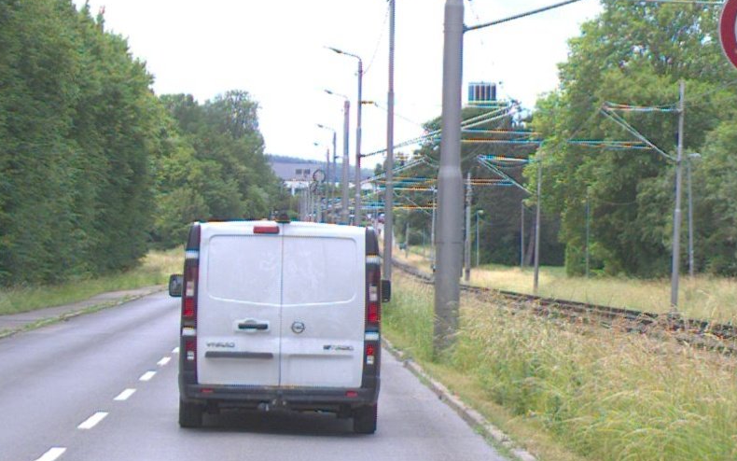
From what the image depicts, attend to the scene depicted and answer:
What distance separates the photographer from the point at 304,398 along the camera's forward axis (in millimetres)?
28206

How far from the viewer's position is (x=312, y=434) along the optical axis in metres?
28.9

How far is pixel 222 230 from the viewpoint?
2833 cm

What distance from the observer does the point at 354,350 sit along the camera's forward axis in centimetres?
2835

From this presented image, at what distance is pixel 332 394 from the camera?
2828 centimetres

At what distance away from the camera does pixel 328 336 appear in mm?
28329

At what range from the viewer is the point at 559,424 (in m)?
30.2

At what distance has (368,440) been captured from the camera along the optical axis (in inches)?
1123

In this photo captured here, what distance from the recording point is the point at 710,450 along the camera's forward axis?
1966 cm
